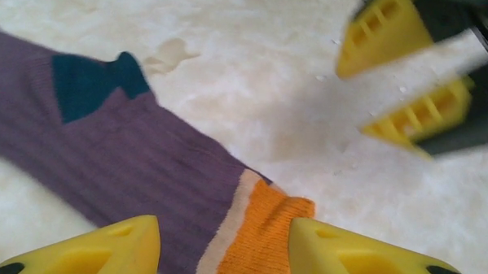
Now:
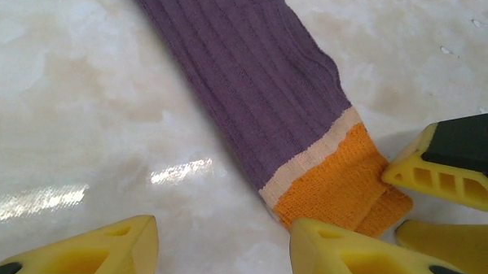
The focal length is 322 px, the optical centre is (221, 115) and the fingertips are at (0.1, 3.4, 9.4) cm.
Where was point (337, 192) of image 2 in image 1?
[261, 256]
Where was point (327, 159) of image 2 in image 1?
[239, 232]
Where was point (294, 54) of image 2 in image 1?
[178, 150]
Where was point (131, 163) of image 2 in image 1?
out of view
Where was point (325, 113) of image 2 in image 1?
[223, 190]
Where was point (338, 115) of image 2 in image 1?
[236, 184]
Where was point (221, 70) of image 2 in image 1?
[114, 198]
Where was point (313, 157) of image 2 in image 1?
[225, 237]
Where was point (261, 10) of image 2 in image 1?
[135, 126]
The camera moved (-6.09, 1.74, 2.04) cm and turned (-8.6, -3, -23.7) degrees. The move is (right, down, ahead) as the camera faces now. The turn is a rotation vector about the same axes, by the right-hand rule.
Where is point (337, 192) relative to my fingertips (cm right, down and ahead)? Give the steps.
Match in image 1: (261, 256)
Lens distortion: small
Without the rotation = (261, 256) rotated by (8.6, 3, 23.7) degrees = (227, 210)
Disparity in x = 227 - 337 = -110 px
Pixels from centre = 227 - 221 = 6 px
Depth = (focal length * move right - pixels from centre * move ahead) / disparity = (322 * (-6.09) - 6 * 2.04) / (-110) = (-1960.98 - 12.24) / (-110) = -1973.22 / (-110) = 17.9 cm
Right of the camera = (x - centre x) * depth / focal length = (337 - 221) * 17.9 / 322 = 6.4 cm
Down from the camera = (y - centre y) * depth / focal length = (192 - 115) * 17.9 / 322 = 4.3 cm
Offset = (right, down, depth) - fingertips = (6.4, 4.3, 17.9) - (0.1, 3.4, 9.4) = (6.3, 0.9, 8.5) cm
If I closed now, would that point be between the fingertips? no
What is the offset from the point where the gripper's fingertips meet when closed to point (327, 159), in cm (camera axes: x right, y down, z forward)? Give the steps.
Match in image 1: (239, 232)
Lens distortion: small
Without the rotation = (239, 232) rotated by (8.6, 3, 23.7) degrees = (217, 182)
Disparity in x = 217 - 327 = -110 px
Pixels from centre = 217 - 221 = -4 px
Depth = (focal length * move right - pixels from centre * move ahead) / disparity = (322 * (-6.09) - (-4) * 2.04) / (-110) = (-1960.98 - (-8.16)) / (-110) = -1952.82 / (-110) = 17.8 cm
Right of the camera = (x - centre x) * depth / focal length = (327 - 221) * 17.8 / 322 = 5.9 cm
Down from the camera = (y - centre y) * depth / focal length = (159 - 115) * 17.8 / 322 = 2.4 cm
Offset = (right, down, depth) - fingertips = (5.9, 2.4, 17.8) - (0.1, 3.4, 9.4) = (5.8, -1.0, 8.4) cm
If I closed now, would that point be between the fingertips? no
